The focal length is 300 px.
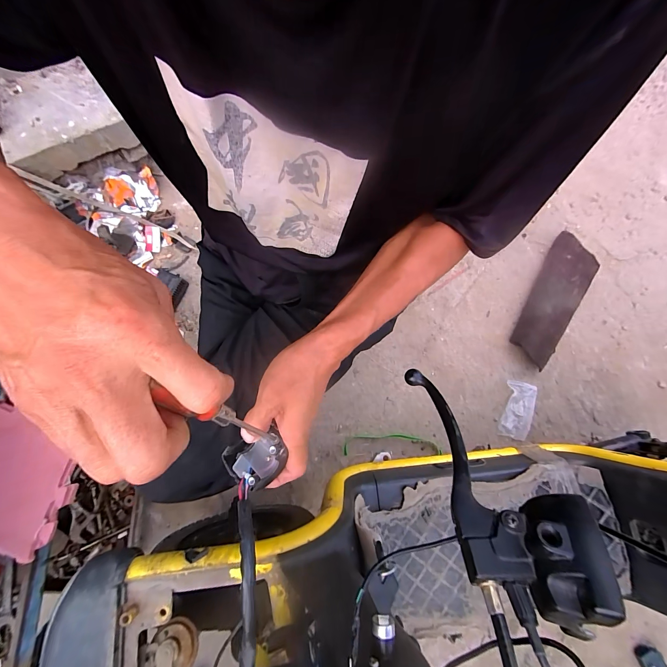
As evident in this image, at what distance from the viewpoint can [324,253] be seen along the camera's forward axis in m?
0.36

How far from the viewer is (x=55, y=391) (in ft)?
0.44

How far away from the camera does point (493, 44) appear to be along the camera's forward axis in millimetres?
158

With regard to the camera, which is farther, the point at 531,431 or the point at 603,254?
the point at 603,254

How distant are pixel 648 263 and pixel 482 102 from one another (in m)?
1.44

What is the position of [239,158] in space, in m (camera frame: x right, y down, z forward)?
(-0.077, -0.143, 0.243)

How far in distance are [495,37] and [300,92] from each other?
0.353 feet

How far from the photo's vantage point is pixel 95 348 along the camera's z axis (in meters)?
0.13

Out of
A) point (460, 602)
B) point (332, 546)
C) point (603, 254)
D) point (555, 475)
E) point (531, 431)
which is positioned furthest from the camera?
point (603, 254)

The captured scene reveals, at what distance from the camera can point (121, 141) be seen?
3.112 feet

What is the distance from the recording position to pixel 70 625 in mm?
349

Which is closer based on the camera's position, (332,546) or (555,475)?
(332,546)

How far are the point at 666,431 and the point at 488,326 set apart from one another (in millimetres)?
655

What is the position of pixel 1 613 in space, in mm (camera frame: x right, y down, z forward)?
(-566, 479, 507)

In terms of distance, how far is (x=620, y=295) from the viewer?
1.13 meters

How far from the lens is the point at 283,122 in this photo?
0.20 m

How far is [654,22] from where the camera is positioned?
0.496 feet

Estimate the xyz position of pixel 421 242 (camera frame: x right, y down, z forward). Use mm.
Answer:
(97, -100, 325)

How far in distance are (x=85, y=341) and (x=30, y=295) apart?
32mm

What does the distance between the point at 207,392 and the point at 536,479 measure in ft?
2.46

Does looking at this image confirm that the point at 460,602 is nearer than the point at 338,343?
No

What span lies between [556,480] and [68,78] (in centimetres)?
173.5

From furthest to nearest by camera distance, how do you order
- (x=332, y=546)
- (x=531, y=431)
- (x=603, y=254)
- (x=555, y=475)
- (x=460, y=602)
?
(x=603, y=254), (x=531, y=431), (x=555, y=475), (x=460, y=602), (x=332, y=546)
